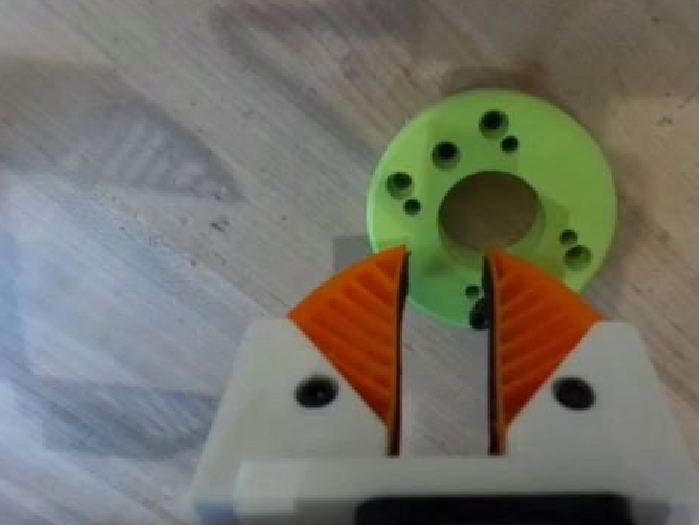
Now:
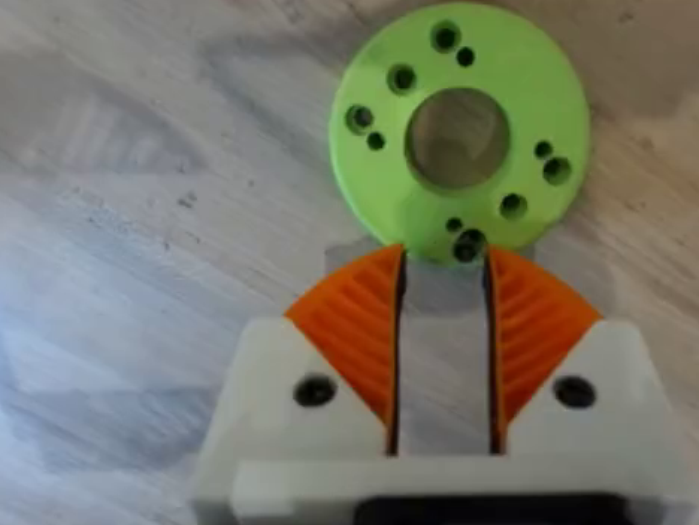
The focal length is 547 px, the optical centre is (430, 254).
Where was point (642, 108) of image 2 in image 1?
[666, 204]
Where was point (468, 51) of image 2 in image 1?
[513, 140]
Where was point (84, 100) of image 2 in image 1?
[132, 118]
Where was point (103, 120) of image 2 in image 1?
[149, 139]
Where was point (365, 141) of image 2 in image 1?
[401, 205]
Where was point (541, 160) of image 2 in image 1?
[564, 246]
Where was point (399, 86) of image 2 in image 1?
[442, 161]
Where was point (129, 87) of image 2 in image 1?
[178, 112]
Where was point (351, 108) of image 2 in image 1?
[393, 173]
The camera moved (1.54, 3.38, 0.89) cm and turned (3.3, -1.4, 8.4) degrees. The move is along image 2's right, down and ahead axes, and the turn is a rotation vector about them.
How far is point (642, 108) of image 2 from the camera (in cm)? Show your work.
Same point in image 1: (666, 204)
Lens distortion: small
Without the rotation = (666, 204) rotated by (-3.3, 1.4, -8.4) degrees = (673, 200)
Disparity in y = 200 − 108 = 92 px
Pixels from centre = 200 − 254 = -54 px
Depth = (focal length × move down − pixels from centre × move ahead) / disparity = (547 × 3.38 − (-54) × 0.89) / 92 = (1848.86 − (-48.06)) / 92 = 1896.92 / 92 = 20.6 cm
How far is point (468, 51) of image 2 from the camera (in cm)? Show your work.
Same point in image 1: (513, 140)
Lens distortion: small
Without the rotation = (513, 140) rotated by (-3.3, 1.4, -8.4) degrees = (511, 160)
Disparity in y = 160 − 51 = 109 px
Pixels from centre = 160 − 254 = -94 px
Depth = (focal length × move down − pixels from centre × move ahead) / disparity = (547 × 3.38 − (-94) × 0.89) / 109 = (1848.86 − (-83.66)) / 109 = 1932.52 / 109 = 17.7 cm
